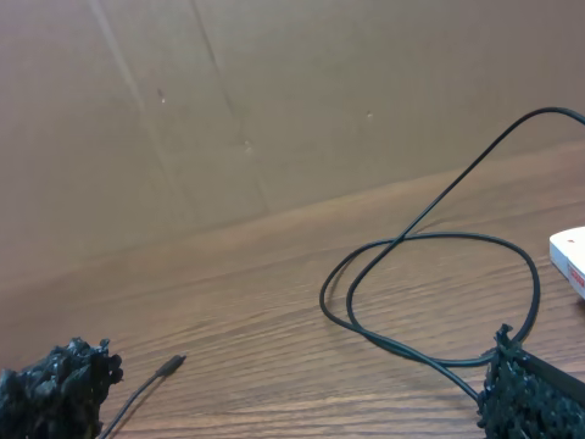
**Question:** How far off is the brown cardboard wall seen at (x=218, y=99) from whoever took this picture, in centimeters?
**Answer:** 59.5 cm.

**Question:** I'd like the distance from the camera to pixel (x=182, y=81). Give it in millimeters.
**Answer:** 590 mm.

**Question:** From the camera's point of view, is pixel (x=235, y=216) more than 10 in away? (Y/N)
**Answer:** Y.

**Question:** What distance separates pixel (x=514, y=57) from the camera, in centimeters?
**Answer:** 51.9 cm.

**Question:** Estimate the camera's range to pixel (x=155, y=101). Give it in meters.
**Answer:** 0.608 m.

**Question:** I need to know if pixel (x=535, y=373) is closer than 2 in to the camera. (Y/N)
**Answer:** N.

